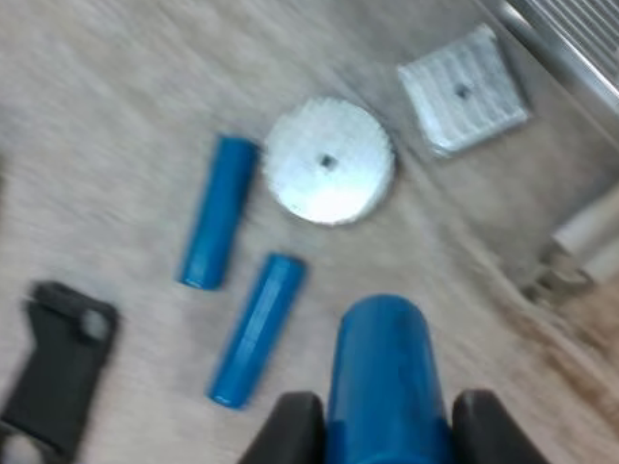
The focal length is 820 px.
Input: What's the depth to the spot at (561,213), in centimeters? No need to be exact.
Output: 33 cm, roughly.
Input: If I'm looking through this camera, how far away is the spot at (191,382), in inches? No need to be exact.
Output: The depth is 14 in.
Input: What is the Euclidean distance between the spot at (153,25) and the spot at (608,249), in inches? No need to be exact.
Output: It comes to 8 in.
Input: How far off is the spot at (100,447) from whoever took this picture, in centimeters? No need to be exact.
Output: Roughly 35 cm from the viewpoint.
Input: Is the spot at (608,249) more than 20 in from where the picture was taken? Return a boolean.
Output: False
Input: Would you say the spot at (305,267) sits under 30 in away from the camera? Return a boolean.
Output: True
